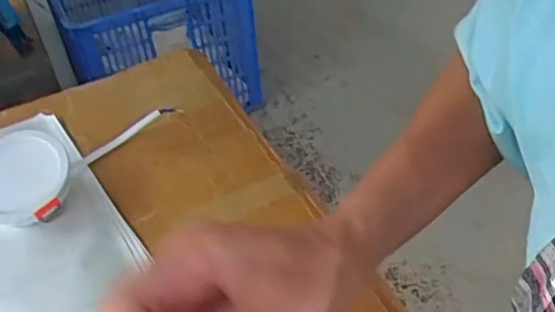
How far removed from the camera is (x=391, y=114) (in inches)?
71.97

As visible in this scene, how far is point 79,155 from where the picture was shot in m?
0.49

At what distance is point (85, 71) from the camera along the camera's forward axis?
1.67 m

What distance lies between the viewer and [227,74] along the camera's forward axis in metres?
1.83

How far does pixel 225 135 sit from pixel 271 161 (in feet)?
0.18

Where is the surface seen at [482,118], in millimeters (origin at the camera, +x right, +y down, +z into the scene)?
(116, -21, 341)

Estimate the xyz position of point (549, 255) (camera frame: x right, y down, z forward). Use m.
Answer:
(0.100, 0.037, 0.219)

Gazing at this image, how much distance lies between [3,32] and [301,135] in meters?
1.15

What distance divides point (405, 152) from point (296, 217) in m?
0.15

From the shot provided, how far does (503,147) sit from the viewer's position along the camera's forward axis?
34.2 centimetres

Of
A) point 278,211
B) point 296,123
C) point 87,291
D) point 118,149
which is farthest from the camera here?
point 296,123

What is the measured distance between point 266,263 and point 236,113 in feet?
0.97

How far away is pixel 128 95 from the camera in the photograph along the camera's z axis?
1.877 feet

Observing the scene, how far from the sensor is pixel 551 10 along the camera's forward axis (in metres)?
0.23

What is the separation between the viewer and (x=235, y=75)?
1.82m

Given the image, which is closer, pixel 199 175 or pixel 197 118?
pixel 199 175

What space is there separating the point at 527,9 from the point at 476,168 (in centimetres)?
12.8

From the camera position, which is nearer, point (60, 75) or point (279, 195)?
point (279, 195)

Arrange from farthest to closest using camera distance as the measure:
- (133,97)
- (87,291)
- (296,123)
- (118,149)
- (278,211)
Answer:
1. (296,123)
2. (133,97)
3. (118,149)
4. (278,211)
5. (87,291)

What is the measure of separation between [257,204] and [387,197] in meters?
0.17

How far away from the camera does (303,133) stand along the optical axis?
5.844 ft

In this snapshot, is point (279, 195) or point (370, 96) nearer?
point (279, 195)

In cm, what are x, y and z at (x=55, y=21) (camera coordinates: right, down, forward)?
(-53.0, -32.0, 148.2)
